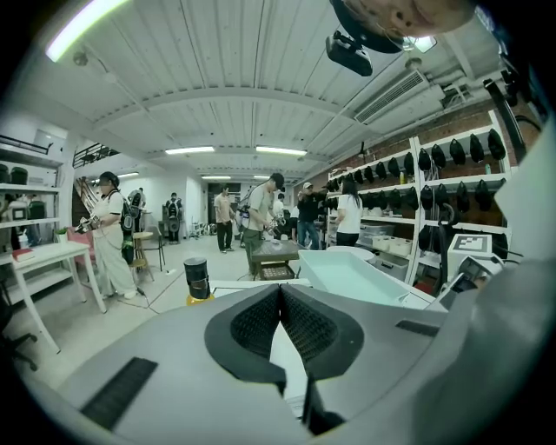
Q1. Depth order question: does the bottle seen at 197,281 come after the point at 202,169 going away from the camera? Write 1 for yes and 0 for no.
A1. 0

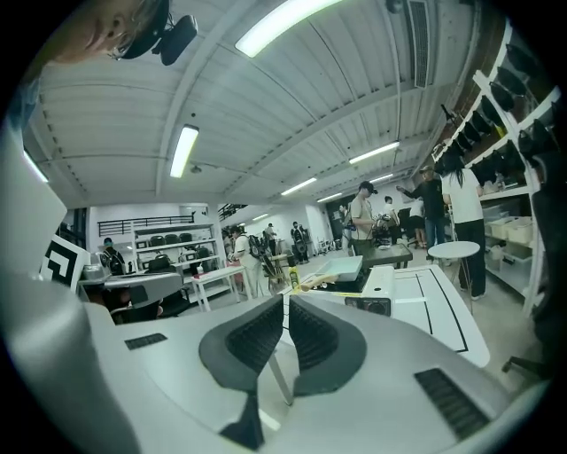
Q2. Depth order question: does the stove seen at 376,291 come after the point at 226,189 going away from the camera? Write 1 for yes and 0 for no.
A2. 0

